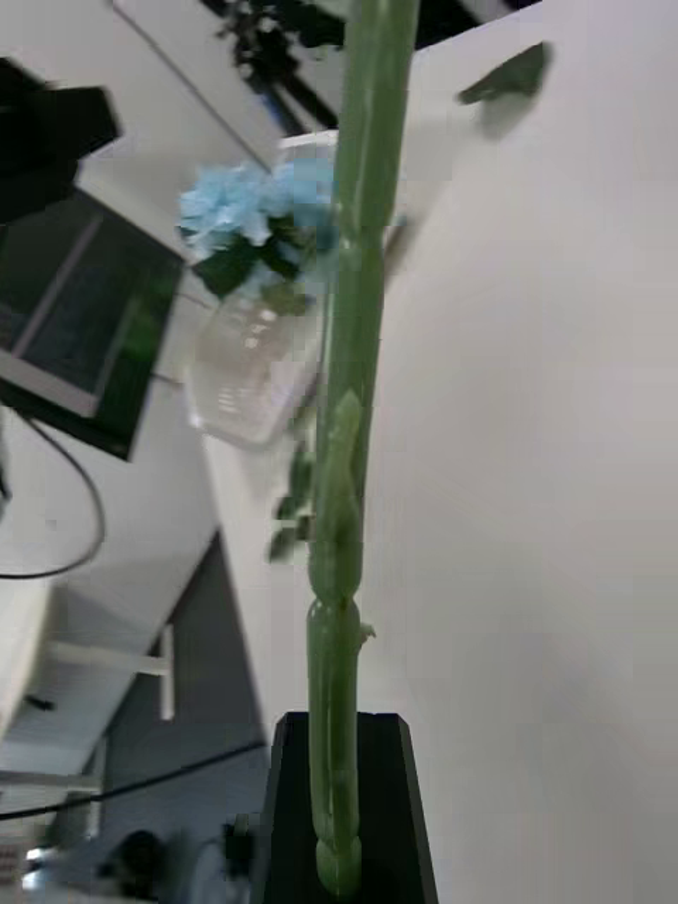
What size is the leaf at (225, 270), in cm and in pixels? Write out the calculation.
Real span ≈ 7.6 cm
Edges: (205, 284), (256, 249)
Apparent span = √((256 - 205)² + (284 - 249)²) = 62 px
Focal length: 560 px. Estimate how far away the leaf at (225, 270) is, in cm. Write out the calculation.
Depth = focal length · real span / apparent span = 560 · 7.6 / 62 = 68.6 cm
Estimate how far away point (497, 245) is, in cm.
47.2
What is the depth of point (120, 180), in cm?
205.7
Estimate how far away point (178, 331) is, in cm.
229.2
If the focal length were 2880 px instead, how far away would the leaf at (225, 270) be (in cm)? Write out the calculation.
Depth = focal length · real span / apparent span = 2880 · 7.6 / 62 = 353.0 cm
